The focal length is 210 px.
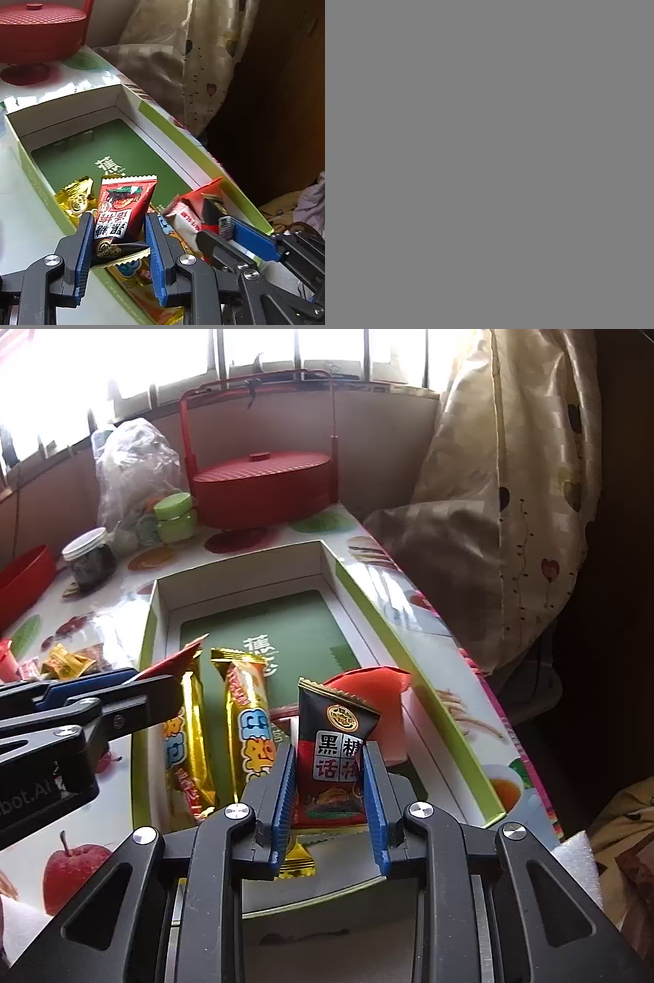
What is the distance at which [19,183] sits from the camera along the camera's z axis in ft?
0.51

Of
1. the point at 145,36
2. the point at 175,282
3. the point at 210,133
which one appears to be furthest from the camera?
the point at 210,133

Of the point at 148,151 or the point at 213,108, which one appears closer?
the point at 148,151

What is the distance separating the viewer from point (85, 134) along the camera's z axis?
21.9cm

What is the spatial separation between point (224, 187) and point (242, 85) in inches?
25.72

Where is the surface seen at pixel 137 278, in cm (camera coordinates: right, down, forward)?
(-1.3, 7.8, 12.8)

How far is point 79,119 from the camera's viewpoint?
0.23 meters

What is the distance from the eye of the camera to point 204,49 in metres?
0.55

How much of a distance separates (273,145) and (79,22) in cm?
82.5

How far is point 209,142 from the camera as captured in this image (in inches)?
35.93

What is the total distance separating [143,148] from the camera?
0.24 metres

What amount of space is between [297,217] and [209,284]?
0.86 metres

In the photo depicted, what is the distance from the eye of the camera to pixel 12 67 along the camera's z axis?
25.4 cm

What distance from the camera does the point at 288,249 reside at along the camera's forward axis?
0.448 ft

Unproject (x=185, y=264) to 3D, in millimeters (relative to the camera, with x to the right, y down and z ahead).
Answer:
(11, 40, 78)

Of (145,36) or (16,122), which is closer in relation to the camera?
(16,122)

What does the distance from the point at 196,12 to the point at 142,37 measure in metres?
0.20

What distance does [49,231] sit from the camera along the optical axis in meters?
0.14

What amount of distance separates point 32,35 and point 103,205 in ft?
1.01

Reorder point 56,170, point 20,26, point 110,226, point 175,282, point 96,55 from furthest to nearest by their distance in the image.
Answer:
point 96,55 → point 20,26 → point 56,170 → point 110,226 → point 175,282

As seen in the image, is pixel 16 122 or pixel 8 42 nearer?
pixel 16 122

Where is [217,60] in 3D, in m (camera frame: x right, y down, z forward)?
(0.173, -0.294, 0.565)

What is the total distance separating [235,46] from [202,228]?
1.856 feet
